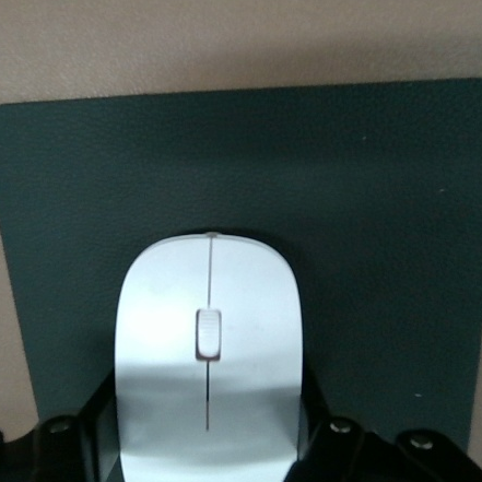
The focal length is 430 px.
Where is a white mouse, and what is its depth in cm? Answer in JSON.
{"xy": [209, 336], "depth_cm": 12.2}
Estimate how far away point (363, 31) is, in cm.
11.9
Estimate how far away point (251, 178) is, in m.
0.131
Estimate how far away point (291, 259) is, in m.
0.138
